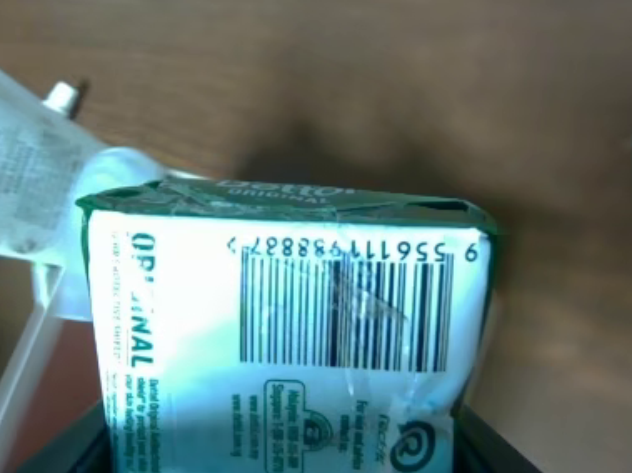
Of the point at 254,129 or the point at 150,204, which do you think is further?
the point at 254,129

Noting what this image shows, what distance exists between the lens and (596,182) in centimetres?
26.5

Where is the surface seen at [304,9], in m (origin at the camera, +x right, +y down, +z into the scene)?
(-0.008, -0.156, 0.369)

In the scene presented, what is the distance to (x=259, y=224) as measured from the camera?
66mm

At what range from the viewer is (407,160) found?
307 mm

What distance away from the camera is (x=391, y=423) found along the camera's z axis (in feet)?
0.236

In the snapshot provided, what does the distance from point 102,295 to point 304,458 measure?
0.035 metres

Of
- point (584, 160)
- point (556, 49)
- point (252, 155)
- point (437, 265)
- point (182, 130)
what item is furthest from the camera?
point (182, 130)

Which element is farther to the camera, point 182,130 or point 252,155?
point 182,130

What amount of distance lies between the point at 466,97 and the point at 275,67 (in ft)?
0.431

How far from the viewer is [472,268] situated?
6.6cm

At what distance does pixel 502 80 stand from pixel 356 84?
0.279 ft

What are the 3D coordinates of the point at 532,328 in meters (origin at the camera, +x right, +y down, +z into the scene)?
(0.100, 0.043, 0.258)

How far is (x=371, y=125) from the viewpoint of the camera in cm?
32.3

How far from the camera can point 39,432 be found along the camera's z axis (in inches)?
10.07

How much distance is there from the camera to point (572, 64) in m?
0.285

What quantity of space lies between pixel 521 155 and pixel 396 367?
24.0 cm

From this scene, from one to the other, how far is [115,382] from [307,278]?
30 millimetres

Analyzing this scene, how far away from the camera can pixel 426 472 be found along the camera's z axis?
75mm

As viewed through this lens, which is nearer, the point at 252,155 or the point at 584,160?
the point at 584,160

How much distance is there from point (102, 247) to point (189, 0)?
1.339 feet

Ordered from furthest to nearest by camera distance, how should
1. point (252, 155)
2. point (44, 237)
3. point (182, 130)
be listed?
1. point (182, 130)
2. point (252, 155)
3. point (44, 237)

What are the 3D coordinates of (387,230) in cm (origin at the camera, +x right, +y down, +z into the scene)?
(0.8, -0.1, 6.6)
